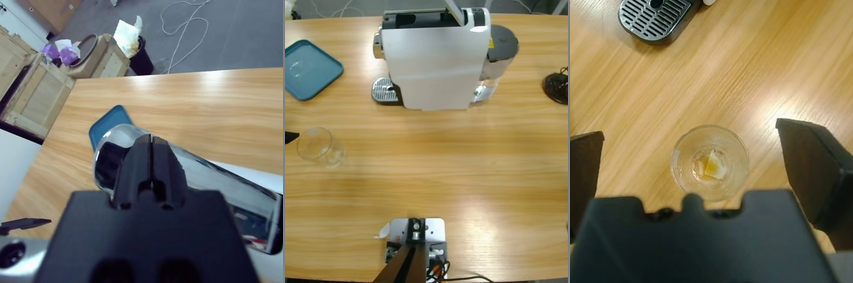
In terms of depth, which comes first from the camera: pixel 754,205 or pixel 665,101? Answer: pixel 754,205
Could you estimate how far pixel 604,129 is from the camera? Roughly is fine. Write numbers in words. Answer: two hundred ninety millimetres
How far off is pixel 809,111 from whoever took this picture? Roughly is fine. Write numbers in words. Answer: two hundred ninety-one millimetres
how far away is pixel 678,43 from pixel 685,248
Roughly is fine. Write numbers in words. Answer: three hundred six millimetres
Between pixel 604,129 and pixel 754,205, how far is it? Roughly is fine. Write numbers in words. Answer: two hundred seventy-nine millimetres
Pixel 842,28 and pixel 685,248: which one is nearer to the camera? Answer: pixel 685,248
Using depth, how far is pixel 809,111 from pixel 842,28? Roughly is fine. Write numbers in words. Answer: one hundred nineteen millimetres
How far from the camera would you say pixel 678,43 is? Roughly is fine. Write numbers in words. Answer: three hundred eight millimetres
